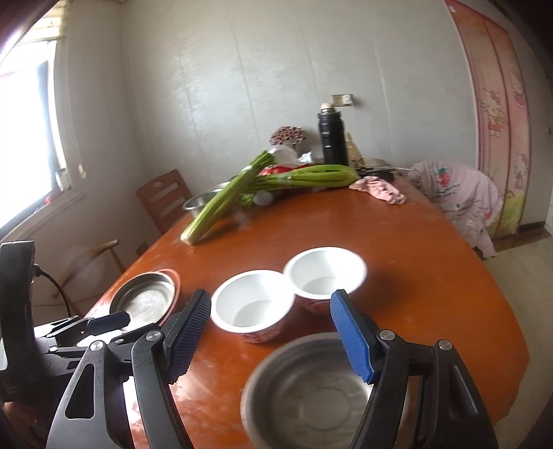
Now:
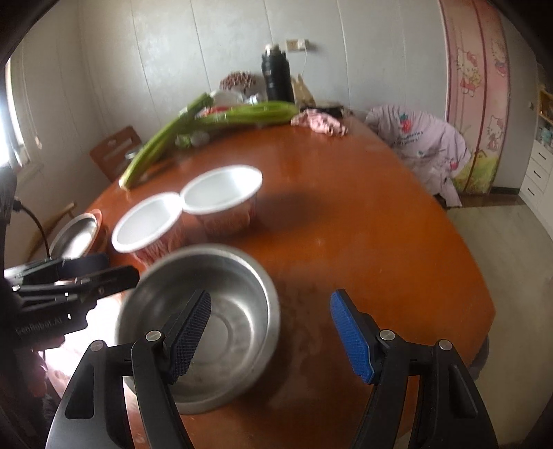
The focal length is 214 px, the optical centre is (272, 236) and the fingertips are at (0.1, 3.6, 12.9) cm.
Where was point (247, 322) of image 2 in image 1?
[364, 393]
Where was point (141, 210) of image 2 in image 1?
[234, 282]
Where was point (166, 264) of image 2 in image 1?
[292, 350]
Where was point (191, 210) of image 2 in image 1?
[305, 295]
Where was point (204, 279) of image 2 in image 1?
[324, 359]
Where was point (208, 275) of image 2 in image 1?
[327, 356]
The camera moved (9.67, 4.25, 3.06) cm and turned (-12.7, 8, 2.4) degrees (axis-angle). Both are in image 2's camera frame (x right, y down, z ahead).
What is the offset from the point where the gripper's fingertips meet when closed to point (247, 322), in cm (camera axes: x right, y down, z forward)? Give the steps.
Match in image 1: (364, 393)
Lens distortion: too large to triangulate
Estimated depth: about 17.5 cm
Right of the camera: about -2.2 cm
Down from the camera: about 7.4 cm
Offset = (right, down, depth) - fingertips = (-2.2, 7.4, 17.5) - (0.1, 3.6, 12.9) = (-2.3, 3.8, 4.6) cm
If I closed now, would that point be between the fingertips? no
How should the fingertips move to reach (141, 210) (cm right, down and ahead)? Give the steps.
Match in image 1: (234, 282)
Lens distortion: too large to triangulate
Estimated depth: about 26.7 cm
Right of the camera: about -19.1 cm
Down from the camera: about -3.8 cm
Offset = (right, down, depth) - fingertips = (-19.1, -3.8, 26.7) - (0.1, 3.6, 12.9) = (-19.2, -7.4, 13.8) cm
If I closed now, would that point be between the fingertips? no
